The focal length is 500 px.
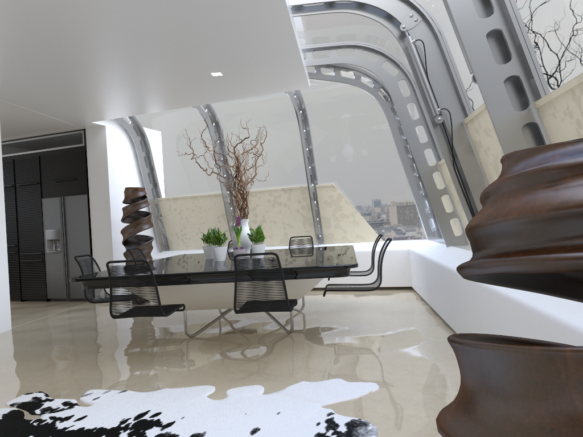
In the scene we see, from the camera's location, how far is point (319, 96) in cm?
779

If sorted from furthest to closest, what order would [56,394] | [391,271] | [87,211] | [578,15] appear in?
[87,211]
[391,271]
[56,394]
[578,15]

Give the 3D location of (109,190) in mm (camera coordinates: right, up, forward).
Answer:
(-3005, 455, 8314)

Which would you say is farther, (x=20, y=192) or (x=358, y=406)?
(x=20, y=192)

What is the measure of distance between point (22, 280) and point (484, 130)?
8.29m

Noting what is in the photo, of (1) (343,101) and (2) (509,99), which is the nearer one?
(2) (509,99)

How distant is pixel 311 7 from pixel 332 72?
8.61 feet

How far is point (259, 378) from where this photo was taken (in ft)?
12.1

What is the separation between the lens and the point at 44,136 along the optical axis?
28.7 feet

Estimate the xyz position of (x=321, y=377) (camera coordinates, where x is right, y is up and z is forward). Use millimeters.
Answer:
(219, -1142, 3625)

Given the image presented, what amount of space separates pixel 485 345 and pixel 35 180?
9.44 metres

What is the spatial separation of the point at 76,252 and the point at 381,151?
210 inches

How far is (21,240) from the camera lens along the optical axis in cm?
900

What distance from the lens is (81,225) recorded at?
8.50 metres

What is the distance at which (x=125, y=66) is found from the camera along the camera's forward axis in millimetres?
5401

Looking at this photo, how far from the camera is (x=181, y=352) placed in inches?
181

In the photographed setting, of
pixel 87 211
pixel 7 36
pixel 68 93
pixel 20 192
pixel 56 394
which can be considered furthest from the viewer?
pixel 20 192

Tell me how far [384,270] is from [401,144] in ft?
6.34

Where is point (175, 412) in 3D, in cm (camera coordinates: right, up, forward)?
(-71, -118, 308)

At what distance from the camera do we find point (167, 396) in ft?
11.1

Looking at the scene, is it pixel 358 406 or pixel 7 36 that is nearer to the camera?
pixel 358 406

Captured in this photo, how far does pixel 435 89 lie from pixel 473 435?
4045 millimetres

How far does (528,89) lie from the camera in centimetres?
297
